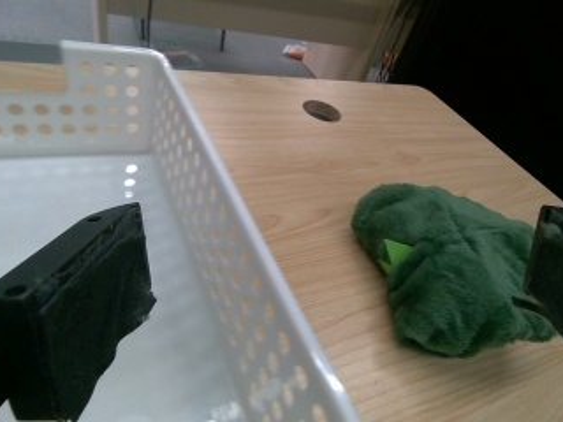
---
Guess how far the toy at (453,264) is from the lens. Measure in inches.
approximately 9.5 inches
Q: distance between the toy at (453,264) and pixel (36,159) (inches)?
approximately 11.9 inches
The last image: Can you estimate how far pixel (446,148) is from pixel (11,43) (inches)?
approximately 17.7 inches
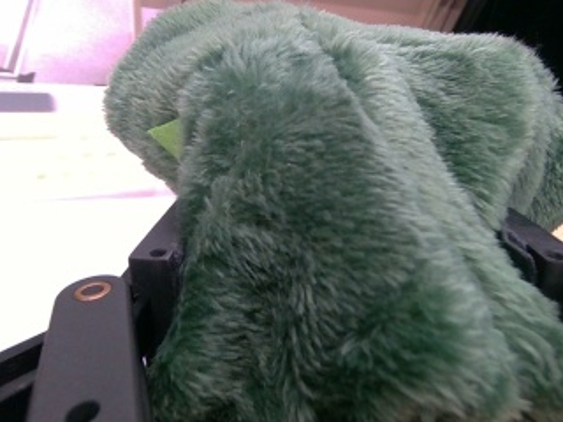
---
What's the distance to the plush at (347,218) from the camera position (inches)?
approximately 2.4 inches
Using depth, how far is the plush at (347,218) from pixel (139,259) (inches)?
approximately 1.6 inches
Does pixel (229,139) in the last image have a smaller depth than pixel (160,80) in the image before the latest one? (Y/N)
Y
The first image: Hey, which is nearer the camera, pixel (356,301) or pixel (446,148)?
pixel (356,301)
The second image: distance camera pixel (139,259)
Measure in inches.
approximately 2.9 inches
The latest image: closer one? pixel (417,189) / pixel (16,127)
pixel (417,189)
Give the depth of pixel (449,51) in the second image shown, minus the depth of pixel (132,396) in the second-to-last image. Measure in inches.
-4.2 inches
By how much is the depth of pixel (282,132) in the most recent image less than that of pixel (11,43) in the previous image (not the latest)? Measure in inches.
6.8 inches
